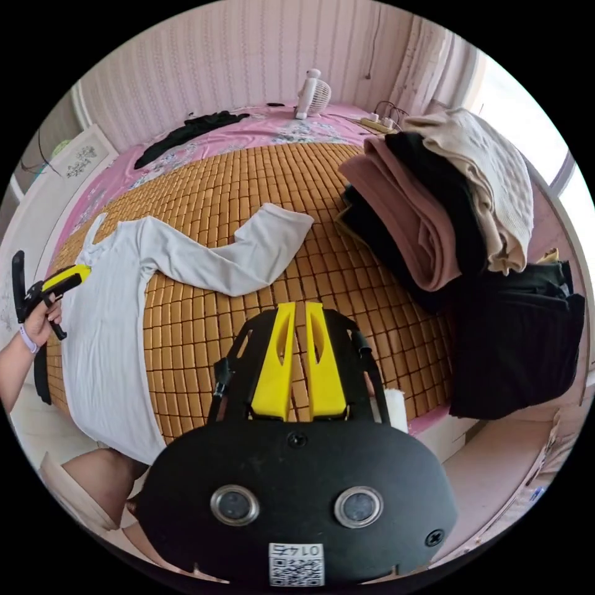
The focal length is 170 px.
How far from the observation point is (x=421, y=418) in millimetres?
242

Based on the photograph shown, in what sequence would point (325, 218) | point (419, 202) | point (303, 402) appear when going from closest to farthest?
point (419, 202), point (303, 402), point (325, 218)

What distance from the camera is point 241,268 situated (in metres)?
0.321

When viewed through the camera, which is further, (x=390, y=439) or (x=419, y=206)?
(x=419, y=206)

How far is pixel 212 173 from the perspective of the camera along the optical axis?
448 mm

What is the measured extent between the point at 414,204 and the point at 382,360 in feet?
0.845

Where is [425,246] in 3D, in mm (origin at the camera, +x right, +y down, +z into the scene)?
(189, -85, 205)

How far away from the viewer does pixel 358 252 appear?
34.5cm

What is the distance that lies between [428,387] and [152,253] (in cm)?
68.3

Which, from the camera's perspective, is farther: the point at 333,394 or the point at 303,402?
the point at 303,402

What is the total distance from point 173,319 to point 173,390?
0.458ft

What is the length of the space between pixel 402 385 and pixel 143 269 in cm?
61.7

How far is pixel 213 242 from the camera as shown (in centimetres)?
35.1

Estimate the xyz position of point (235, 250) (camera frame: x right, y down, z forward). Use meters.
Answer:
(-0.125, -0.110, 0.334)

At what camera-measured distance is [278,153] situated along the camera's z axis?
487mm

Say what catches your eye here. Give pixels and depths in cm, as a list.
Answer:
- mat [261, 186]: 41.4 cm

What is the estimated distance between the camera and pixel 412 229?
0.218m

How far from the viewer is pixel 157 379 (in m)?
0.258
